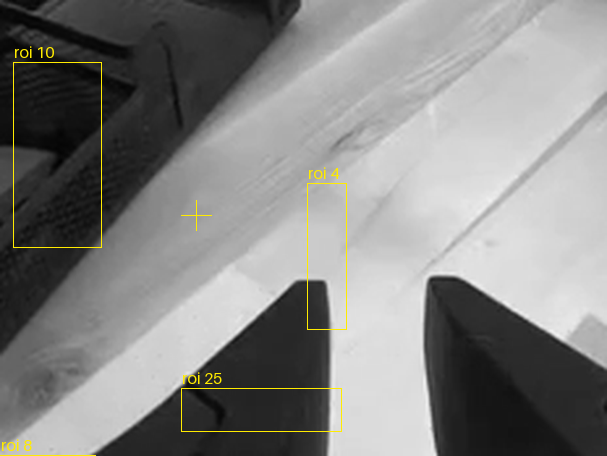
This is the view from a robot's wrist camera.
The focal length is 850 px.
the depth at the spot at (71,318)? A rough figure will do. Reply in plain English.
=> The depth is 243 millimetres.
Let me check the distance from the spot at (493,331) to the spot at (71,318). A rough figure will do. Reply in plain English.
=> I get 177 millimetres.
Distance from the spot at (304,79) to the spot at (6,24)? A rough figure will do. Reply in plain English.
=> It comes to 107 millimetres.
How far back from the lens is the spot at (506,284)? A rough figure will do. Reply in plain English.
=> Approximately 253 millimetres.
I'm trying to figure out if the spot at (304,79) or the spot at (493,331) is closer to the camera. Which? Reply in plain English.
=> The spot at (493,331) is closer to the camera.
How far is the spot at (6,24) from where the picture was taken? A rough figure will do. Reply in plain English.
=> It's 260 millimetres away.
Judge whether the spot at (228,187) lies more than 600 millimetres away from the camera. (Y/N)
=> N
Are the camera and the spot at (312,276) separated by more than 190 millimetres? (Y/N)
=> Y
